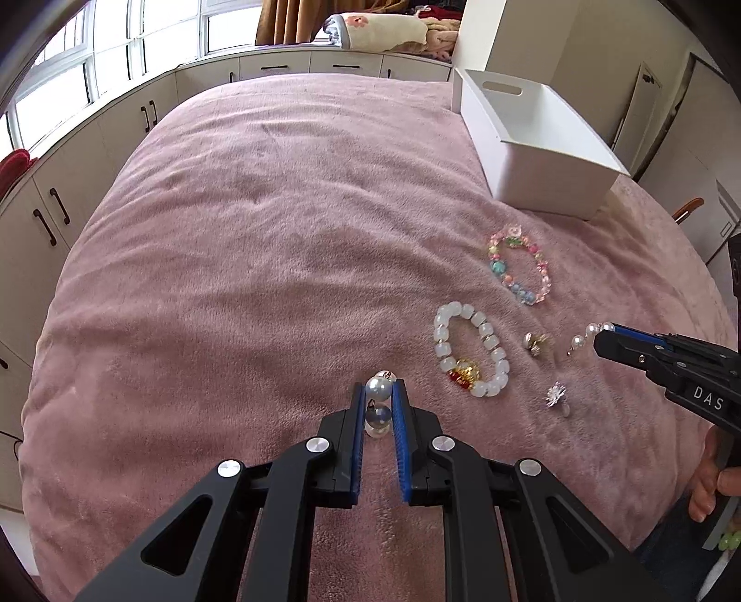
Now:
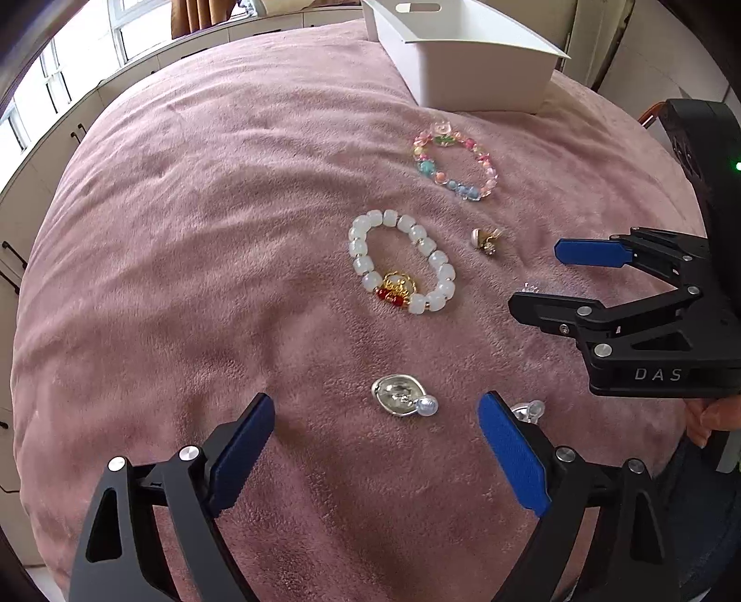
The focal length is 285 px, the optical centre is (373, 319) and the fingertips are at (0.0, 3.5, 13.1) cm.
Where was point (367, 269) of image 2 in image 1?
[445, 353]
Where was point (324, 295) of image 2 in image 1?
[411, 369]
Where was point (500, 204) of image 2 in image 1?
[548, 311]
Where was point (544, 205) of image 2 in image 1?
[581, 315]
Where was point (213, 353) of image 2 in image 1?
[308, 397]
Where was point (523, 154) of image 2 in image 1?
[573, 263]
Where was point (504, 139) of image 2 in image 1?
[560, 246]
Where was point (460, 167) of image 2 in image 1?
[522, 270]
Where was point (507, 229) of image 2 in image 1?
[549, 335]
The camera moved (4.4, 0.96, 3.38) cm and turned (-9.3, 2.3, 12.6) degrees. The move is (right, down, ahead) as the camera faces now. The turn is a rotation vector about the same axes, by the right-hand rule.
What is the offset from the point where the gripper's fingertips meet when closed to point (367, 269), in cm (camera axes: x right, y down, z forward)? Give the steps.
Match in image 1: (445, 353)
Lens distortion: small
With the camera's turn undone = (445, 353) rotated by (9.3, -2.3, -12.6) degrees = (433, 292)
Shift in x = 433 − 367 = 66 px
Pixels from centre = 433 − 373 = 60 px
Depth = (focal length × move right − pixels from centre × move ahead) ÷ shift = (285 × 4.4 − 60 × 3.38) ÷ 66 = (1254 − 202.8) ÷ 66 = 1051.2 ÷ 66 = 15.9 cm
Right of the camera = (x − centre x) × depth ÷ focal length = (367 − 373) × 15.9 ÷ 285 = -0.3 cm
Down from the camera = (y − centre y) × depth ÷ focal length = (269 − 319) × 15.9 ÷ 285 = -2.8 cm
From the fingertips = (right, down, depth) − fingertips = (-0.3, -2.8, 15.9) − (0.0, 3.5, 13.1) = (-0.3, -6.3, 2.8) cm
Would the fingertips close on that exact spot? no
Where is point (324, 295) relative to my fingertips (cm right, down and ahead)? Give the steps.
Match in image 1: (411, 369)
Lens distortion: small
With the camera's turn undone = (411, 369) rotated by (9.3, -2.3, -12.6) degrees = (404, 314)
Shift in x = 404 − 324 = 80 px
Pixels from centre = 404 − 373 = 31 px
Depth = (focal length × move right − pixels from centre × move ahead) ÷ shift = (285 × 4.4 − 31 × 3.38) ÷ 80 = (1254 − 104.78) ÷ 80 = 1149.22 ÷ 80 = 14.4 cm
Right of the camera = (x − centre x) × depth ÷ focal length = (324 − 373) × 14.4 ÷ 285 = -2.5 cm
Down from the camera = (y − centre y) × depth ÷ focal length = (295 − 319) × 14.4 ÷ 285 = -1.2 cm
From the fingertips = (right, down, depth) − fingertips = (-2.5, -1.2, 14.4) − (0.0, 3.5, 13.1) = (-2.5, -4.7, 1.3) cm
Would the fingertips close on that exact spot? no
